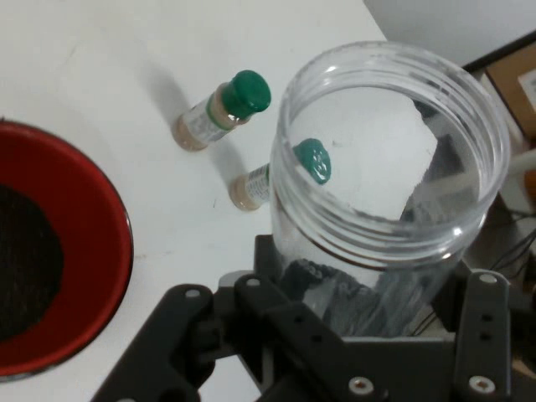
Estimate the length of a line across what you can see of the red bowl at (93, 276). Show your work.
Actual size ≈ 13.7 cm
Edge pixels: (66, 141), (66, 359)
Size in pixels = 359 - 141 = 218 px
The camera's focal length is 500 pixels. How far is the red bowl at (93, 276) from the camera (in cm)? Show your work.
Depth = focal length × actual size / size in pixels = 500 × 13.7 / 218 = 31.4 cm
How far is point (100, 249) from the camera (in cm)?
34.9
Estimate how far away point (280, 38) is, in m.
0.610
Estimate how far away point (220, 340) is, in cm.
13.5
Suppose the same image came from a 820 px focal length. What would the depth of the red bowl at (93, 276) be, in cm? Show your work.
Depth = focal length × actual size / size in pixels = 820 × 13.7 / 218 = 51.5 cm
